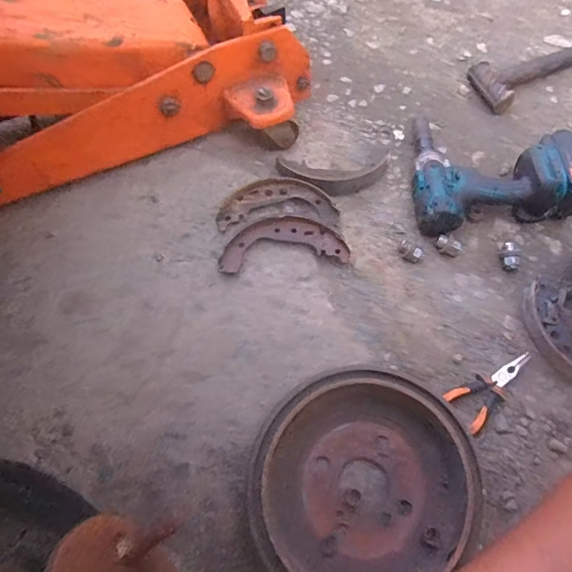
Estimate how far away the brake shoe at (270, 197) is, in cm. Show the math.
Opposite edges: (215, 220), (339, 210)
Physical size parallel to the image plane ≈ 17.8 cm
Apparent size = √((339 − 215)² + (220 − 210)²) = 124 px
Focal length ≈ 450 px
Depth = focal length × physical size ÷ apparent size = 450 × 17.8 ÷ 124 = 64.6 cm
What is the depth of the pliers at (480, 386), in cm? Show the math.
Opposite edges: (528, 352), (470, 435)
Physical size parallel to the image plane ≈ 12.3 cm
Apparent size = √((528 − 470)² + (435 − 352)²) = 101 px
Depth = focal length × physical size ÷ apparent size = 450 × 12.3 ÷ 101 = 54.8 cm
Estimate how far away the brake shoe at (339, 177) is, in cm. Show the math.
Opposite edges: (277, 170), (388, 165)
Physical size parallel to the image plane ≈ 16.5 cm
Apparent size = √((388 − 277)² + (170 − 165)²) = 111 px
Depth = focal length × physical size ÷ apparent size = 450 × 16.5 ÷ 111 = 66.9 cm
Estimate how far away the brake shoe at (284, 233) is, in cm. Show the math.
Opposite edges: (219, 258), (349, 246)
Physical size parallel to the image plane ≈ 18.0 cm
Apparent size = √((349 − 219)² + (258 − 246)²) = 131 px
Depth = focal length × physical size ÷ apparent size = 450 × 18.0 ÷ 131 = 61.8 cm
